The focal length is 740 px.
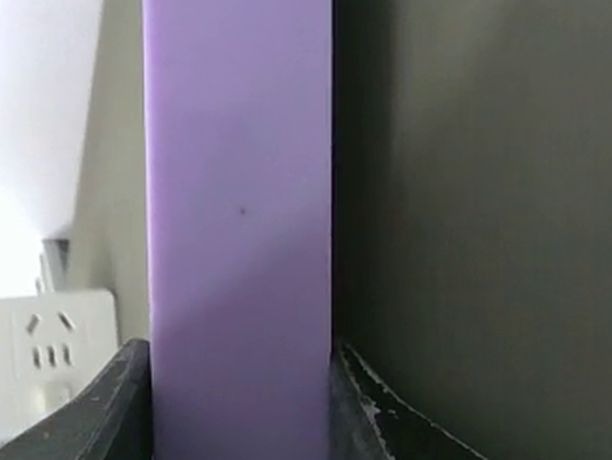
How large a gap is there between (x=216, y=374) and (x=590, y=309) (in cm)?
6.2

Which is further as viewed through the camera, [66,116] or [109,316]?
[66,116]

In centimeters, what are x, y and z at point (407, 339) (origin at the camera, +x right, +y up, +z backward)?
(1.7, -1.9, -12.8)

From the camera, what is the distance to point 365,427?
9.8 centimetres

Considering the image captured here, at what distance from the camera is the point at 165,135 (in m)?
0.12

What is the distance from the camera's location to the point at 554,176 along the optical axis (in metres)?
0.10

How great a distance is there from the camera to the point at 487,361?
11.1 cm

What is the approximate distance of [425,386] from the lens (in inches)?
4.91

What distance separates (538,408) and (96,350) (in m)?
0.25

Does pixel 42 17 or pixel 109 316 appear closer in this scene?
pixel 109 316

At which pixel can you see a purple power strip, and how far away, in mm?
[236,79], 122 mm

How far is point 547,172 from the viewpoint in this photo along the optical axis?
9.9cm

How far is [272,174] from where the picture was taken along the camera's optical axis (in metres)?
0.12

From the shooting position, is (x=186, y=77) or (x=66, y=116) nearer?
(x=186, y=77)

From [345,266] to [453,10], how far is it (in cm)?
5.4

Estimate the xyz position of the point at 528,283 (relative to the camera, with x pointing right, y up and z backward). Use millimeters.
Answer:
(31, -7, -103)

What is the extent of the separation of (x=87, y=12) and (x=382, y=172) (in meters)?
0.32

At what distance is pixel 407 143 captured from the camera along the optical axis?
0.13 metres
